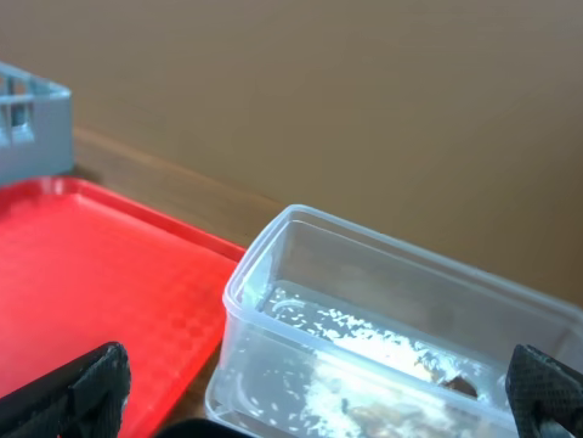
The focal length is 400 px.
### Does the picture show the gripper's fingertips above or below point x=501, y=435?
above

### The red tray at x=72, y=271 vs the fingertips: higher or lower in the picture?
higher

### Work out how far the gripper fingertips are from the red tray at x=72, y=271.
0.349 meters

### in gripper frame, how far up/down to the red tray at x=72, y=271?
down: 0.123 meters

